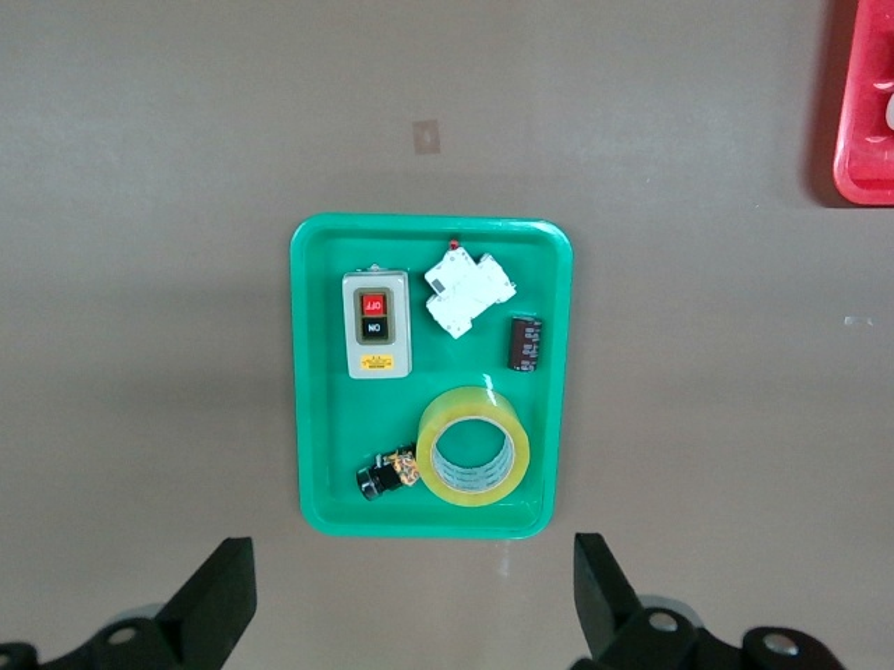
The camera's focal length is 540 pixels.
[request] Need depth of the red tray @ (863, 150) from the camera.
A) 503 mm B) 256 mm C) 1942 mm D) 989 mm
[reply] A) 503 mm
[request] Do you know how wide the tape @ (482, 485) is?
A) 51 mm B) 108 mm C) 227 mm D) 24 mm
[reply] B) 108 mm
[request] Give me the depth of the tape @ (482, 485).
A) 1156 mm B) 545 mm
[reply] B) 545 mm
